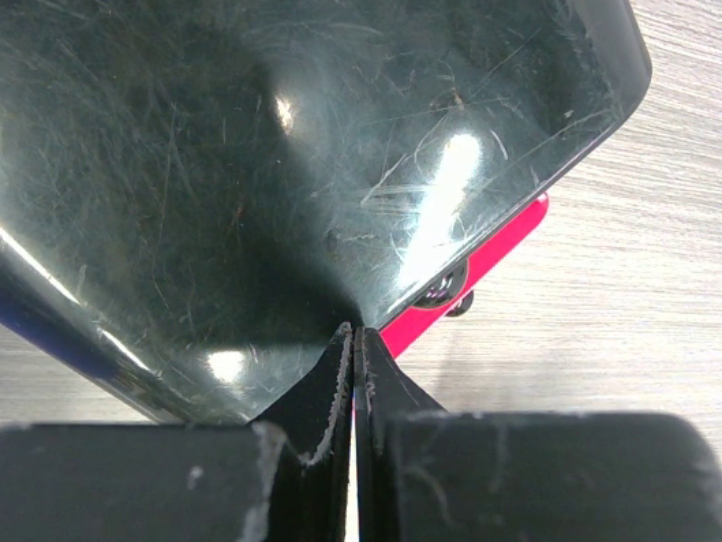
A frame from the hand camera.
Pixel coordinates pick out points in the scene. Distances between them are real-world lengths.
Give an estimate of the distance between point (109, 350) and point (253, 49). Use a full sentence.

In the real scene, point (109, 350) and point (253, 49) are separated by 8 cm, point to point.

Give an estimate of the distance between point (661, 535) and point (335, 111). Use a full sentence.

In the real scene, point (661, 535) and point (335, 111) are separated by 11 cm, point to point.

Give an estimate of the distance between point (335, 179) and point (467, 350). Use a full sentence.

In the real scene, point (335, 179) and point (467, 350) are separated by 31 cm, point to point.

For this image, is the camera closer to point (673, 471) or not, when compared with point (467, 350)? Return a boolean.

true

